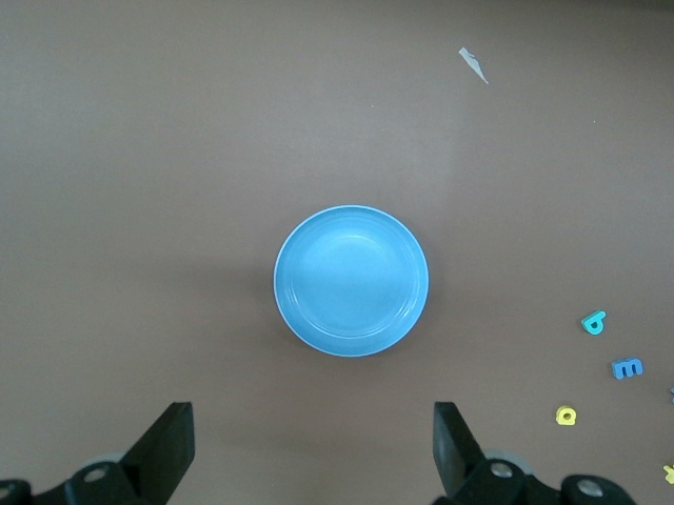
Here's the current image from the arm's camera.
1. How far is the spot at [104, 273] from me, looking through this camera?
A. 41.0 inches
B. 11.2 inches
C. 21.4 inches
C
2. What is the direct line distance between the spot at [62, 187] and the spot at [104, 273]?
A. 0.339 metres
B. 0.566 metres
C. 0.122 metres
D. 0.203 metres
C
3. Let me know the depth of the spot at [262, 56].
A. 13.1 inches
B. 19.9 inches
B
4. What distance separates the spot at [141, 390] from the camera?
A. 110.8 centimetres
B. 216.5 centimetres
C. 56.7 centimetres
C
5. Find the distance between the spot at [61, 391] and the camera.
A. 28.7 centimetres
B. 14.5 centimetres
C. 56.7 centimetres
C
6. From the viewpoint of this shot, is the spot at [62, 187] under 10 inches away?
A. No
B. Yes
A
